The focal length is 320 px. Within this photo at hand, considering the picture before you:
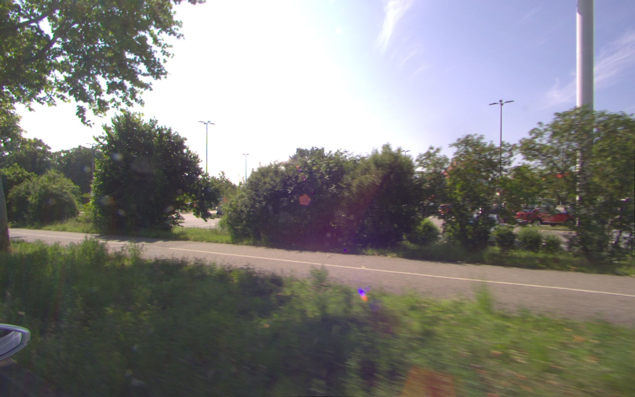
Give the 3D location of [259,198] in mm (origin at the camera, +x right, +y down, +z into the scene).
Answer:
(-2208, -237, 12340)

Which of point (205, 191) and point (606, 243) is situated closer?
point (606, 243)

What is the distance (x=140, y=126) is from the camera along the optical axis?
17909 millimetres

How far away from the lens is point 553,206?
8214 millimetres

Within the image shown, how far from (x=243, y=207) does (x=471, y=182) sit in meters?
8.10

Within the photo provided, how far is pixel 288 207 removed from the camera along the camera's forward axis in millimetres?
12318

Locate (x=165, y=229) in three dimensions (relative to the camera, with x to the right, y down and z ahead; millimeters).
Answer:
(-8284, 1311, 17657)

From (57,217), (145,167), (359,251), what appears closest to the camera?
(359,251)

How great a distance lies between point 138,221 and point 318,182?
1184 centimetres

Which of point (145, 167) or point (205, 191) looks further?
point (205, 191)

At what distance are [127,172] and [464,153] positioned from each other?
15879 mm

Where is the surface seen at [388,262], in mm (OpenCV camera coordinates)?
(1799, 1428, 8328)

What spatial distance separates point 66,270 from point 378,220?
826 centimetres

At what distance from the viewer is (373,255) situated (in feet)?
30.9

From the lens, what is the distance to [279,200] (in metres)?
12.5

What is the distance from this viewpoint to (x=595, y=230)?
813 centimetres

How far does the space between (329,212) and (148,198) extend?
37.5 ft

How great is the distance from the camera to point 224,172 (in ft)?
139

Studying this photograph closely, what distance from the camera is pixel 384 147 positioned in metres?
10.6

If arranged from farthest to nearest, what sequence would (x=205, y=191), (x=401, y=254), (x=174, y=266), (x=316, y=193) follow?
(x=205, y=191)
(x=316, y=193)
(x=401, y=254)
(x=174, y=266)

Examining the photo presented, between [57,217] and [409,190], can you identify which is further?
[57,217]

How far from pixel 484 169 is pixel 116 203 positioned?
666 inches

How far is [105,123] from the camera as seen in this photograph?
19.2 metres
